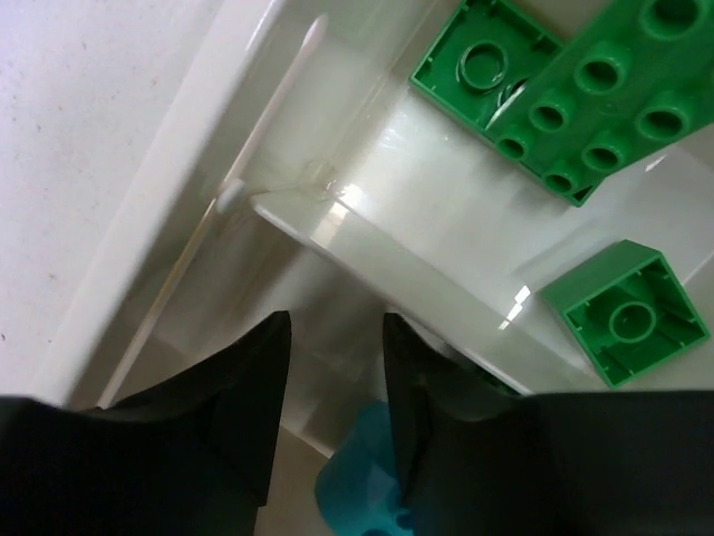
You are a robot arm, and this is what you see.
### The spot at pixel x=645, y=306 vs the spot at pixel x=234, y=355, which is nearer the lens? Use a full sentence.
For the spot at pixel x=645, y=306 versus the spot at pixel x=234, y=355, closer to the camera is the spot at pixel x=234, y=355.

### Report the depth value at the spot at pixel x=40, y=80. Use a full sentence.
The camera's distance to the spot at pixel x=40, y=80 comes out to 15.7 centimeters.

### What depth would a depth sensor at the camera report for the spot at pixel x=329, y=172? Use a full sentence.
Looking through the camera, the spot at pixel x=329, y=172 is about 14.9 centimeters away.

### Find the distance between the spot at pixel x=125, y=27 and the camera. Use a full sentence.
The distance from the camera to the spot at pixel x=125, y=27 is 14.8 centimeters.

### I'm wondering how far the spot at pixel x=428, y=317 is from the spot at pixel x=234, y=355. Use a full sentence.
Going straight from the spot at pixel x=234, y=355 to the spot at pixel x=428, y=317 covers 4.7 centimeters.

